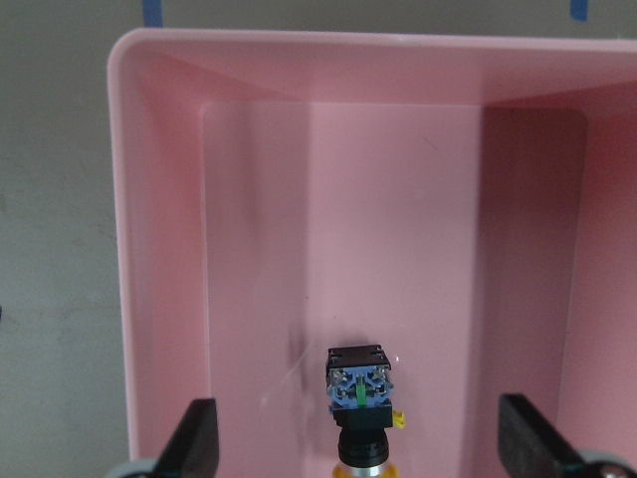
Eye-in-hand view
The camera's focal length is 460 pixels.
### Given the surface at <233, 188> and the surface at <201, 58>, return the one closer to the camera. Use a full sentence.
From the camera's viewpoint, the closer of the surface at <233, 188> and the surface at <201, 58> is the surface at <201, 58>.

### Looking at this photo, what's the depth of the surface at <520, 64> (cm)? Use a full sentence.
The distance between the lens and the surface at <520, 64> is 18.0cm.

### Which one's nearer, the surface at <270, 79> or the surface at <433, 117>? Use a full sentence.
The surface at <270, 79> and the surface at <433, 117> differ in depth, and the closer of them is the surface at <270, 79>.

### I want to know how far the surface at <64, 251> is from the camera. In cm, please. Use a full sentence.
The surface at <64, 251> sits 26.3cm from the camera.

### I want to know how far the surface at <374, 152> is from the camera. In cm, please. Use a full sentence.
In this image, the depth of the surface at <374, 152> is roughly 25.7cm.

